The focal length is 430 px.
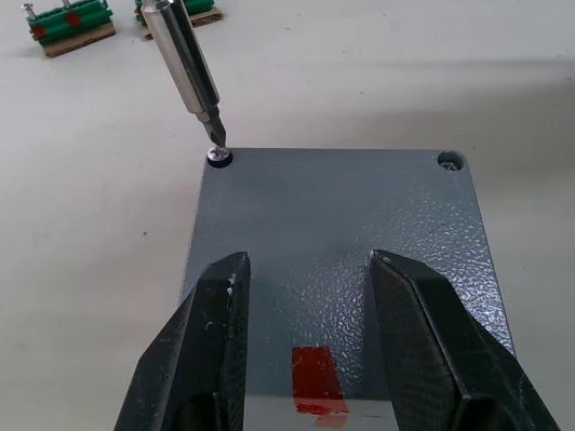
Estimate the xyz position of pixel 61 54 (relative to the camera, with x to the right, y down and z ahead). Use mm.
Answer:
(-138, -98, 255)

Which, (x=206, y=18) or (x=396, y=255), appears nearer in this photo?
(x=396, y=255)

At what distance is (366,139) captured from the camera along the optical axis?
0.209m

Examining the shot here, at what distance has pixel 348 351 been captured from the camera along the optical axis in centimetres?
9.0

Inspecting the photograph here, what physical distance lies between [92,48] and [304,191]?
8.42 inches

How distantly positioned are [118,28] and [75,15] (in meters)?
0.029

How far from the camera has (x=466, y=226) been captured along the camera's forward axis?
10.9 centimetres

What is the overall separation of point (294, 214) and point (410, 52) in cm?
18.1

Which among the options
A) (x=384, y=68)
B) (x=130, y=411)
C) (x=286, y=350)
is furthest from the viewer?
(x=384, y=68)

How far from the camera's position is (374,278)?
0.318 feet

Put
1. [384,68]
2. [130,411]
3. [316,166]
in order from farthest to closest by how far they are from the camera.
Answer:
1. [384,68]
2. [316,166]
3. [130,411]

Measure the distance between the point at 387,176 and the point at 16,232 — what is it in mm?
158

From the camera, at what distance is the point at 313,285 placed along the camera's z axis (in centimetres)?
9.9

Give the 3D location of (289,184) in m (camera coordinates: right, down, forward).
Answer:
(0.000, -0.009, 0.118)

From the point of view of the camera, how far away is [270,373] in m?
0.089

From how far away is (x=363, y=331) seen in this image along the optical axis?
0.092 metres

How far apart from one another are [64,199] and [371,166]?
142 mm

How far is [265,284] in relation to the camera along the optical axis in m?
0.099

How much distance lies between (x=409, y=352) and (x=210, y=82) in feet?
0.252

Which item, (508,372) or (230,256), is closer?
(508,372)

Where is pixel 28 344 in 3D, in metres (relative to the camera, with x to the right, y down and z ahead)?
(-0.096, 0.047, 0.151)

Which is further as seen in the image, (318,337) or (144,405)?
(318,337)

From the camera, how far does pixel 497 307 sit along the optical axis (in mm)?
94
